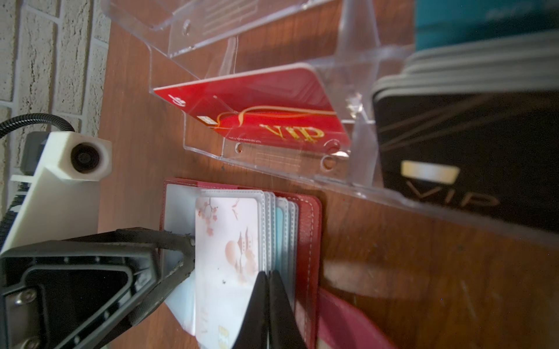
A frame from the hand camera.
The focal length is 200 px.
Suppose you list the objects from nearest to farthest relative to the camera. Is the red VIP card at (268,107) listed later than the blossom-printed white card at (226,263)?

no

If you index the photo as a matrix with rows counted from the top, does the blossom-printed white card at (226,263) sit in an earlier row than the red VIP card at (268,107)?

no

